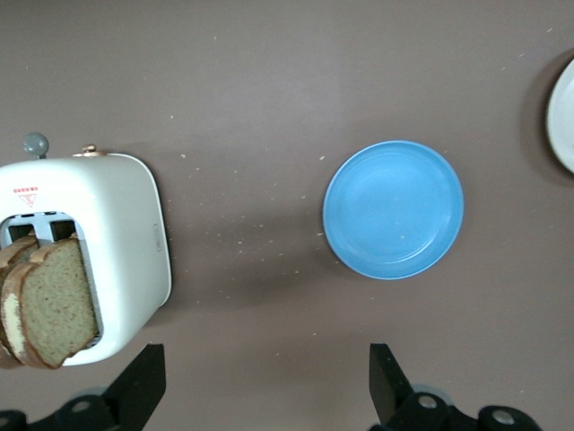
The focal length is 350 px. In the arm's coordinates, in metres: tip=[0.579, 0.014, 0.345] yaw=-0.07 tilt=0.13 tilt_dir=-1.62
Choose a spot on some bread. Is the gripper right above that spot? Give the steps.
Bread: at (47, 307)
Where the gripper would land: (282, 210)
Offset right in the picture: about -0.208 m
Offset up in the picture: about -0.044 m
Picture right, in the arm's axes = (cos(yaw), sin(yaw)) = (cos(-0.07), sin(-0.07)) = (0.998, -0.070)
Picture up, in the arm's axes = (-sin(yaw), cos(yaw)) = (0.070, 0.998)
Move = offset right * picture right + offset up * picture up = -0.208 * (0.998, -0.070) + (-0.044) * (0.070, 0.998) = (-0.211, -0.029) m
Goal = tip + move = (0.579, 0.014) + (-0.211, -0.029) = (0.368, -0.015) m
Distance to move = sqrt((-0.211)^2 + (-0.029)^2) = 0.213 m
Lined up (within 0.02 m)? 0.213 >= 0.02, so no
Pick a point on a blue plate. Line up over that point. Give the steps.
Blue plate: at (393, 206)
Where the gripper would land: (282, 210)
Offset right in the picture: about 0.161 m
Offset up in the picture: about 0.002 m
Picture right, in the arm's axes = (cos(yaw), sin(yaw)) = (cos(-0.07), sin(-0.07)) = (0.998, -0.070)
Picture up, in the arm's axes = (-sin(yaw), cos(yaw)) = (0.070, 0.998)
Move = offset right * picture right + offset up * picture up = 0.161 * (0.998, -0.070) + 0.002 * (0.070, 0.998) = (0.161, -0.009) m
Goal = tip + move = (0.579, 0.014) + (0.161, -0.009) = (0.740, 0.005) m
Distance to move = sqrt(0.161^2 + (-0.009)^2) = 0.161 m
Lined up to begin with (within 0.02 m)? 0.161 >= 0.02, so no
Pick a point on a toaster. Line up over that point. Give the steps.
Toaster: at (99, 195)
Where the gripper would land: (282, 210)
Offset right in the picture: about -0.179 m
Offset up in the picture: about 0.049 m
Picture right, in the arm's axes = (cos(yaw), sin(yaw)) = (cos(-0.07), sin(-0.07)) = (0.998, -0.070)
Picture up, in the arm's axes = (-sin(yaw), cos(yaw)) = (0.070, 0.998)
Move = offset right * picture right + offset up * picture up = -0.179 * (0.998, -0.070) + 0.049 * (0.070, 0.998) = (-0.175, 0.061) m
Goal = tip + move = (0.579, 0.014) + (-0.175, 0.061) = (0.404, 0.075) m
Distance to move = sqrt((-0.175)^2 + 0.061^2) = 0.185 m
Lined up to begin with (within 0.02 m)? 0.185 >= 0.02, so no
